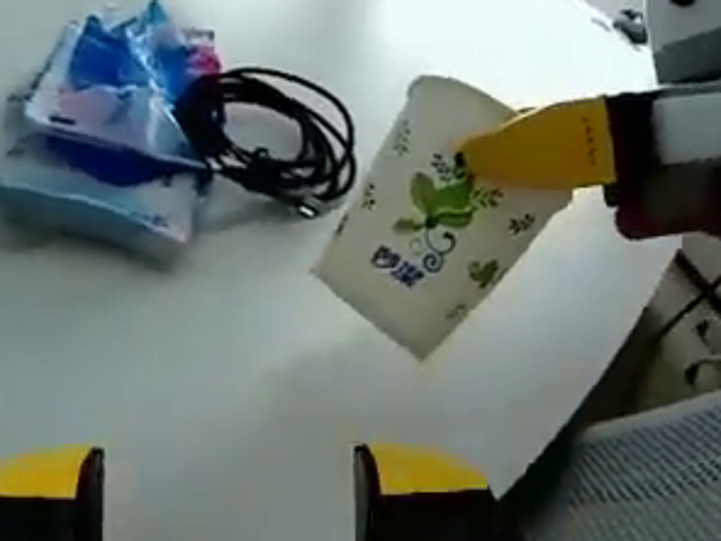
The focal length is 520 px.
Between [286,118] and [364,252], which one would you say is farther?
[286,118]

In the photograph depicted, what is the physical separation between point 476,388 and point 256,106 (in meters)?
0.23

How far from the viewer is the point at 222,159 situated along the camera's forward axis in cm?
24.0

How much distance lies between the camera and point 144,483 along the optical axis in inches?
6.03

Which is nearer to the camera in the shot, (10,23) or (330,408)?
(330,408)

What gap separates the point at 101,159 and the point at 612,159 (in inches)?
8.87

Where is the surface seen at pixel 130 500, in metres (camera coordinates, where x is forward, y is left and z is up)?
(0.147, 0.072, -0.079)

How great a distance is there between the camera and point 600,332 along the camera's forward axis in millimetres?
299

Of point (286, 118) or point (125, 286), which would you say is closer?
point (125, 286)

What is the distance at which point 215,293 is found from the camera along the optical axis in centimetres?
21.7

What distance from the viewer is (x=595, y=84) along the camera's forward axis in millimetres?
718

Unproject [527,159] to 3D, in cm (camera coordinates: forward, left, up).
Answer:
(14.5, -5.1, 3.1)

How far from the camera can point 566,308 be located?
0.30 meters

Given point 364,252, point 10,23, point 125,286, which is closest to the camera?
point 364,252

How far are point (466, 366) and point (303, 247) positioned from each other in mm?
100

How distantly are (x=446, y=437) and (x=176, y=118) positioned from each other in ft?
0.68

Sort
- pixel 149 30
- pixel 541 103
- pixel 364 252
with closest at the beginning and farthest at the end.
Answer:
pixel 364 252 → pixel 149 30 → pixel 541 103

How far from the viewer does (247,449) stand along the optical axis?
0.18m

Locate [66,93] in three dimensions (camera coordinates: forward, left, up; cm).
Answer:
(22.1, 14.7, 9.1)

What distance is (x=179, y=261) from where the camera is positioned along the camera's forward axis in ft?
0.72

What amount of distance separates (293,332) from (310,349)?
0.42 inches

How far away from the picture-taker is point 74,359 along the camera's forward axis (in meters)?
0.17

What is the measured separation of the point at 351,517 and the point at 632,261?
312 mm
